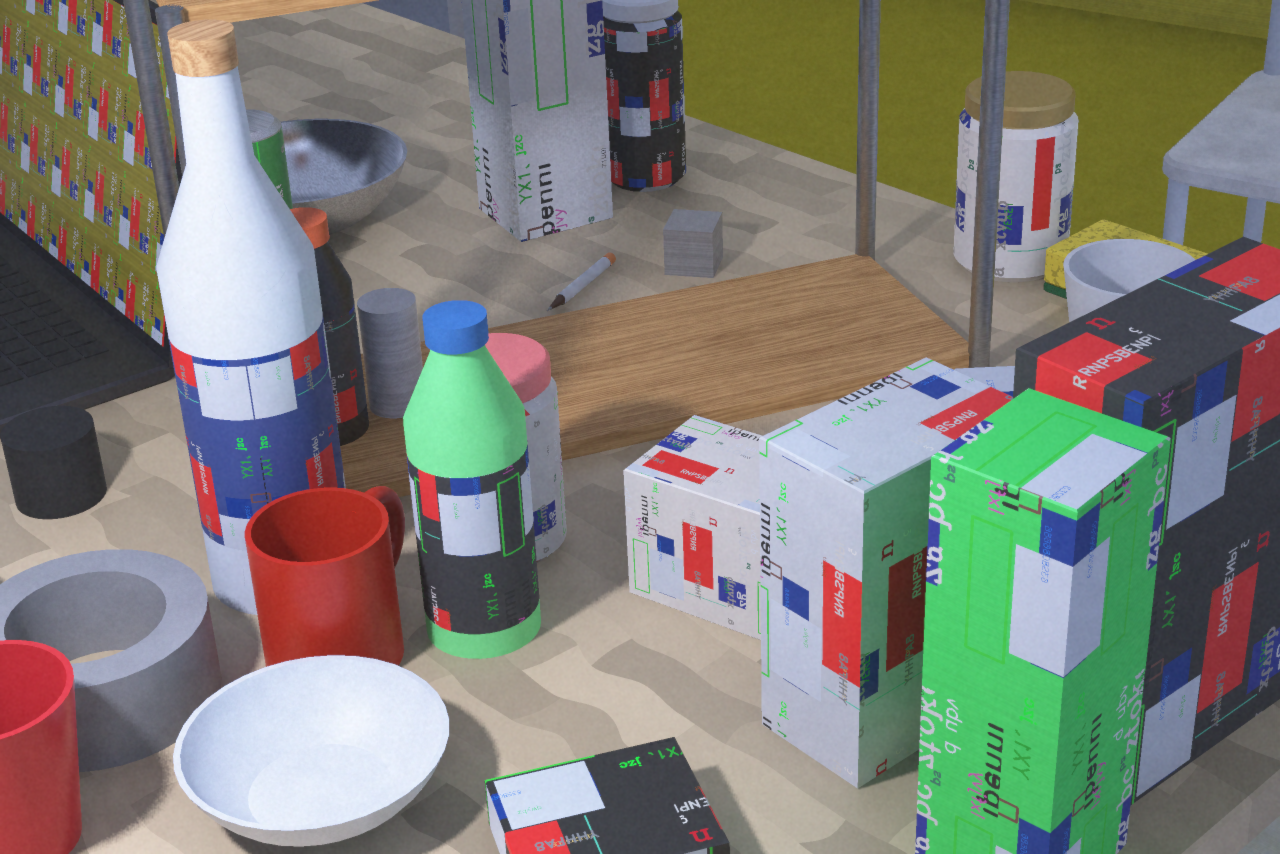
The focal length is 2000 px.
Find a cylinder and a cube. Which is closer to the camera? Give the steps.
Cylinder: at (390, 349), depth ≈ 116.2 cm
Cube: at (693, 243), depth ≈ 134.8 cm
Compare the depths: 116.2 < 134.8
Closer: cylinder
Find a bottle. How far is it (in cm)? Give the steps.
Location: (240, 318)
Edges: (193, 21), (276, 498)
Size in the image = √((276 - 193)² + (498 - 21)²) = 484 px
Real size ≈ 23.7 cm
Depth = focal length × real size / size in the image = 2000 × 23.7 / 484 = 97.9 cm
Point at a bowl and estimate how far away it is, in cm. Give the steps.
Location: (312, 749)
Edges: (177, 778), (448, 724)
Size in the image = √((448 - 177)² + (778 - 724)²) = 276 px
Real size ≈ 12.0 cm
Depth = focal length × real size / size in the image = 2000 × 12.0 / 276 = 87.0 cm
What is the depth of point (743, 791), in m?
0.901
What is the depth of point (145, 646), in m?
0.933
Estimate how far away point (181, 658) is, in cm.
93.4
